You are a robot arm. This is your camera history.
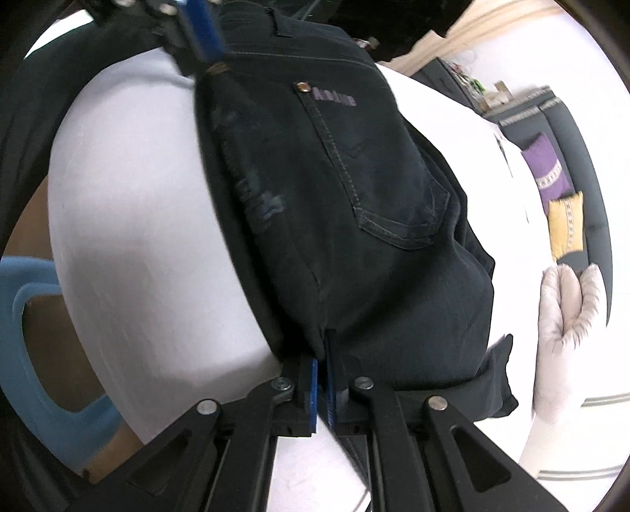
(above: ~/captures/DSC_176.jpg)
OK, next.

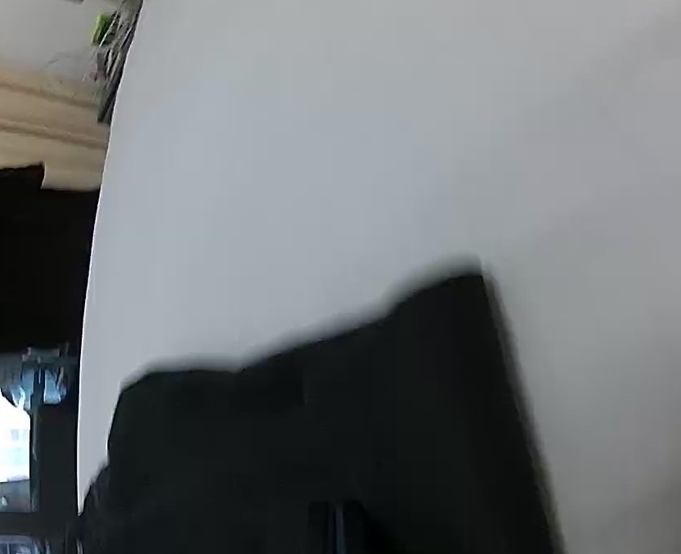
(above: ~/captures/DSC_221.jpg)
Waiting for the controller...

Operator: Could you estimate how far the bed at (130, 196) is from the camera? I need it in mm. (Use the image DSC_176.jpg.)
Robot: 102 millimetres
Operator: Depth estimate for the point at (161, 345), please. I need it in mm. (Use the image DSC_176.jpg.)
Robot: 104 millimetres
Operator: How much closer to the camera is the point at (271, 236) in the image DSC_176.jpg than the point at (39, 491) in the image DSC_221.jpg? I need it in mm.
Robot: 968 millimetres
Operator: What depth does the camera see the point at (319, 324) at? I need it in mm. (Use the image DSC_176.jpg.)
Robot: 117 millimetres
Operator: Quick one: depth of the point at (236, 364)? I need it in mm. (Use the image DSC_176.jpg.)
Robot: 120 millimetres
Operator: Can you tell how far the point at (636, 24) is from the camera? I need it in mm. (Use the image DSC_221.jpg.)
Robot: 89 millimetres
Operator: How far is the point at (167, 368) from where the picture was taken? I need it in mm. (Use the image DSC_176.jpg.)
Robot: 103 millimetres
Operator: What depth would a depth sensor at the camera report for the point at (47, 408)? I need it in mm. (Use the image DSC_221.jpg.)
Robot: 1258 millimetres
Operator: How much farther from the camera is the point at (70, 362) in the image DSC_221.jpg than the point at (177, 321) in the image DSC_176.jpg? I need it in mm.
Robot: 1261 millimetres
